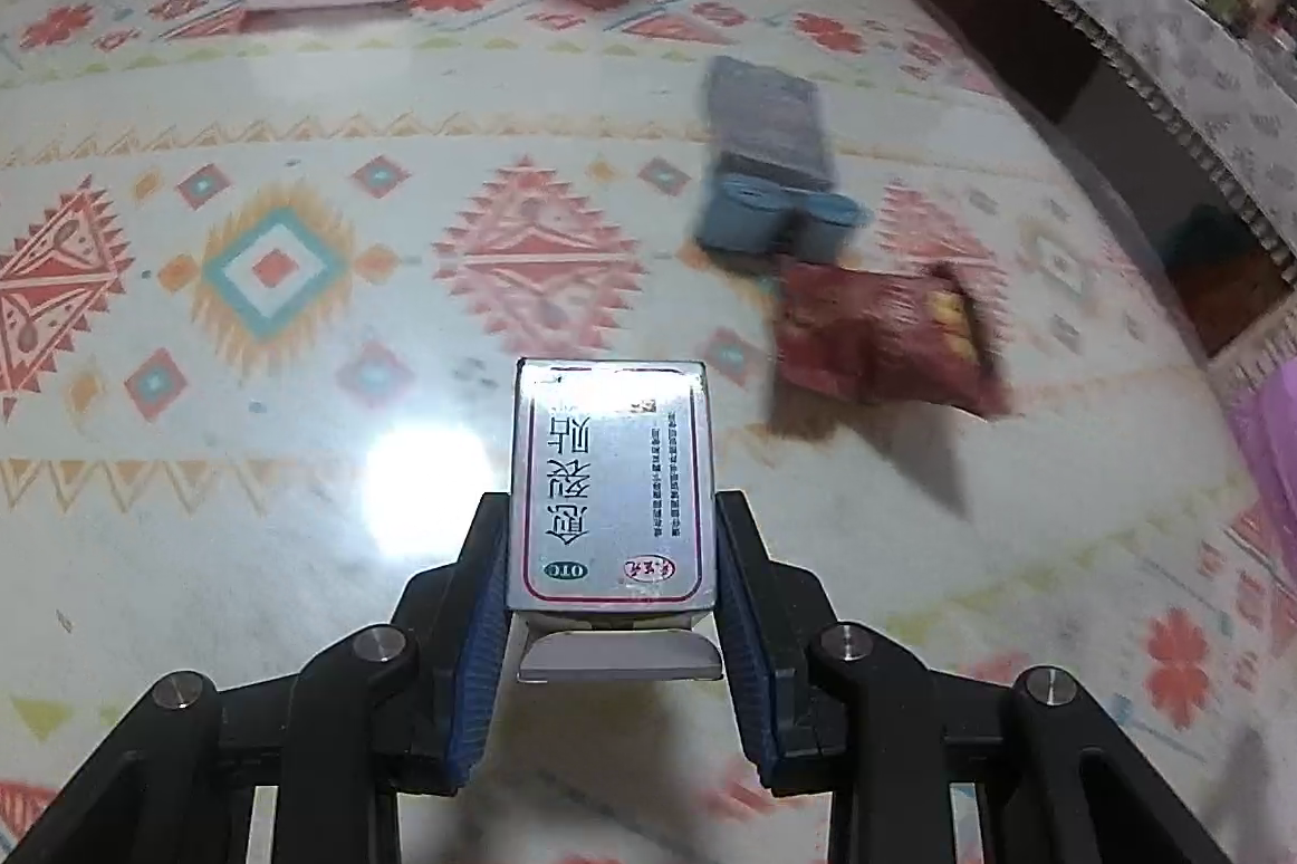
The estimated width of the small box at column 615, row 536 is 33 millimetres.
